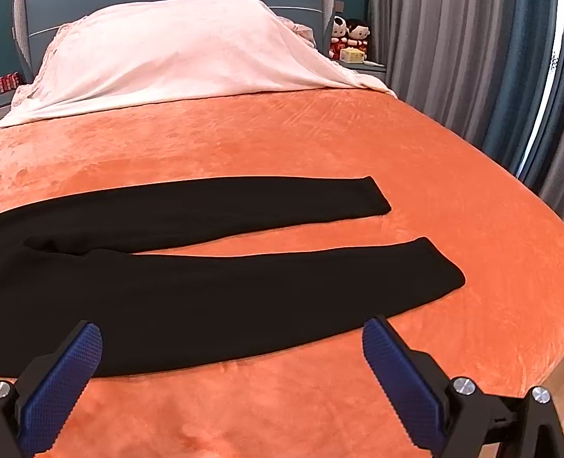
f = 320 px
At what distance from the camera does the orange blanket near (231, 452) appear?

Around 26.7cm.

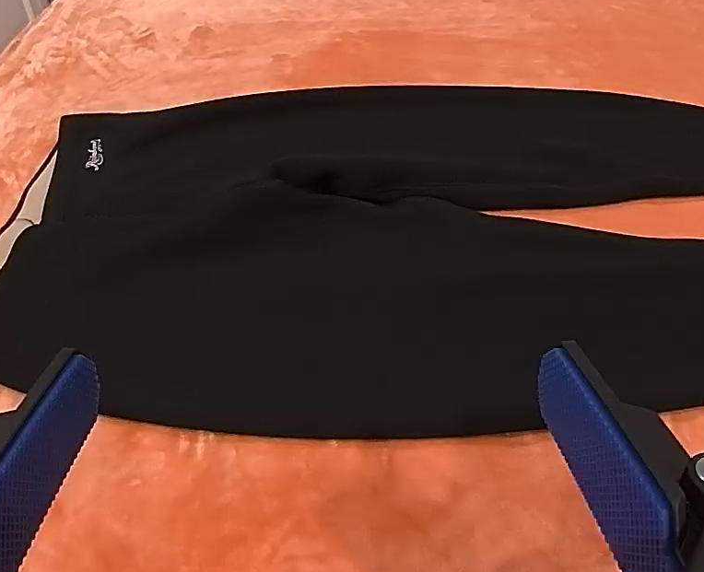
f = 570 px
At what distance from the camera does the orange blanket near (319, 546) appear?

Around 33.2cm.

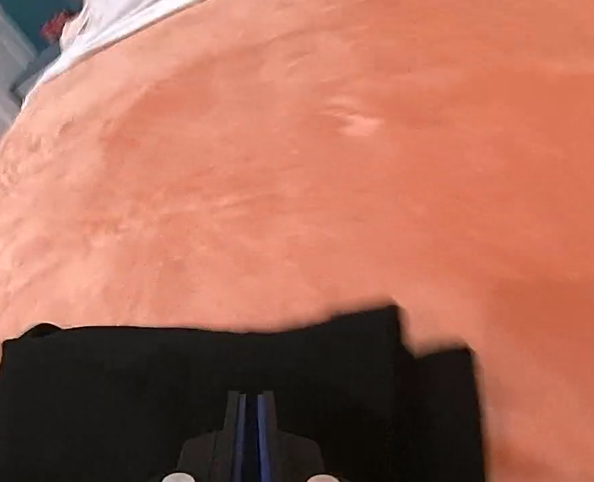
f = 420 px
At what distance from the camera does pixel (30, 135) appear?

Around 71.1cm.

